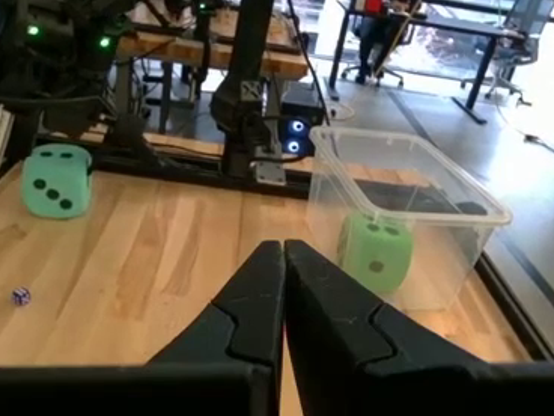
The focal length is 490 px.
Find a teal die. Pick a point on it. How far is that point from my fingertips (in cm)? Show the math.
Where the fingertips would meet: pixel (293, 264), depth ≈ 10.9 cm
Teal die: pixel (56, 172), depth ≈ 66.1 cm
Ahead = object depth − fingertip depth = 66.1 − 10.9 = 55.2 cm
Right of the fingertips ≈ -26.7 cm
Down from the fingertips ≈ -3.0 cm
Straight-line distance = √(ahead² + right² + down²) = √(55.2² + (-26.7)² + (-3.0)²) = 61.4 cm
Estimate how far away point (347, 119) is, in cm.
371.2
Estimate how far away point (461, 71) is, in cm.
460.6
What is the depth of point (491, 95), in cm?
463.1
